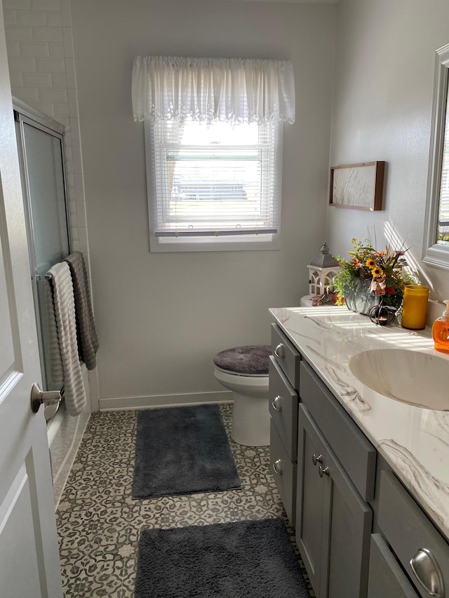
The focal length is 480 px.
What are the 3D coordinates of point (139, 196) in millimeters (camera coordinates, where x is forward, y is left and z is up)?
(2902, 511, 614)

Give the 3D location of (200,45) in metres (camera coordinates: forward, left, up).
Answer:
(2.76, 0.14, 1.45)

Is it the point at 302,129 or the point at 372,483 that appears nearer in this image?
the point at 372,483

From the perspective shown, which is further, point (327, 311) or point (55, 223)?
point (55, 223)

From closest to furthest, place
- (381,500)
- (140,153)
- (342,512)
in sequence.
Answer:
(381,500), (342,512), (140,153)

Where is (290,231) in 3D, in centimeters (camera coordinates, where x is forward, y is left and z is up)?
(308, -42, 43)

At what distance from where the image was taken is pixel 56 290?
215 centimetres

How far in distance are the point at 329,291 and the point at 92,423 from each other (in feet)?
5.42

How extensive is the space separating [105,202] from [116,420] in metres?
1.34

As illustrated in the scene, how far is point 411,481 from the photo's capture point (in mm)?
900

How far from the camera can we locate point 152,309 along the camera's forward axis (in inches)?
121

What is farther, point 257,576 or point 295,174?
point 295,174

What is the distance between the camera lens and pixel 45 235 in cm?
236

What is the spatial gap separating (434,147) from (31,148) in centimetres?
168

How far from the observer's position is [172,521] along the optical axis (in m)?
2.11

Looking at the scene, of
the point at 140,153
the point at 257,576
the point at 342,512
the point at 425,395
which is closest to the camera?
the point at 342,512

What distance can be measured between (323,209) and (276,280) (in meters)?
0.54

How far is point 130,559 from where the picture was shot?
1.90 meters

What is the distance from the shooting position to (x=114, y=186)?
287 cm

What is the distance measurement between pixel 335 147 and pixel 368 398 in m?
2.05

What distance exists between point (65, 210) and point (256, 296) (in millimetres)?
1279

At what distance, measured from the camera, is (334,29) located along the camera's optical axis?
283cm

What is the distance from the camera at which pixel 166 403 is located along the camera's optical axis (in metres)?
3.20
